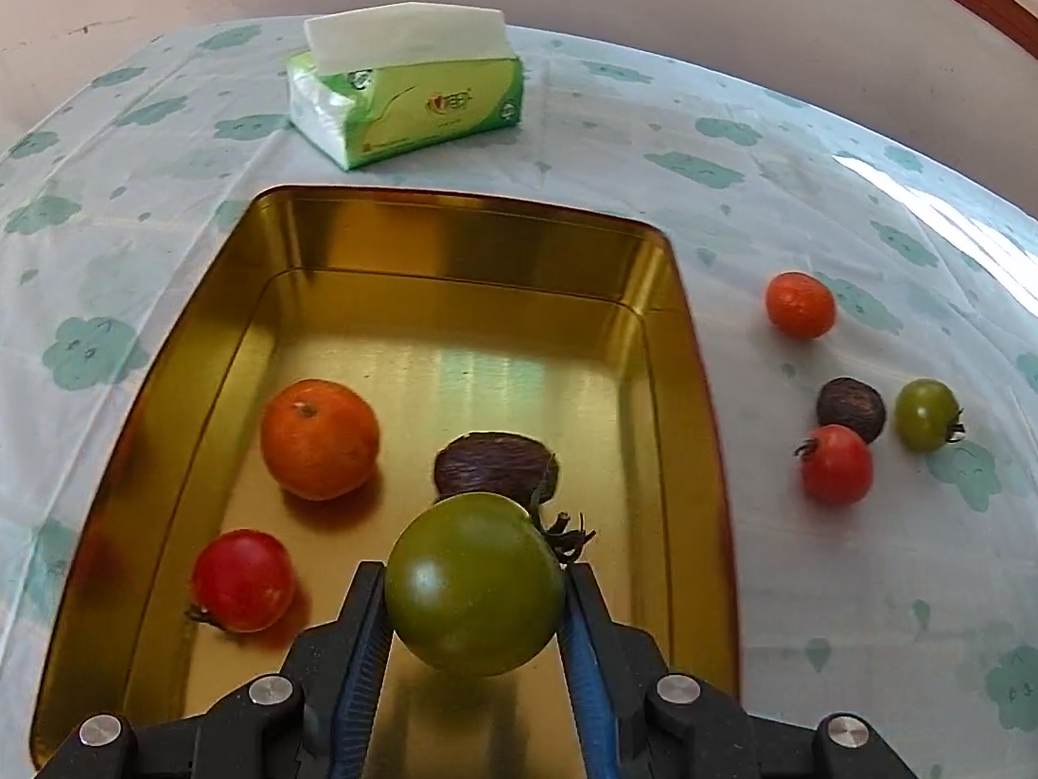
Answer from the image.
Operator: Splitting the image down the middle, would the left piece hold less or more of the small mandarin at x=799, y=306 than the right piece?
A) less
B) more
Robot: A
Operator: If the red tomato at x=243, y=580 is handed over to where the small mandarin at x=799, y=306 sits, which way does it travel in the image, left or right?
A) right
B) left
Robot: A
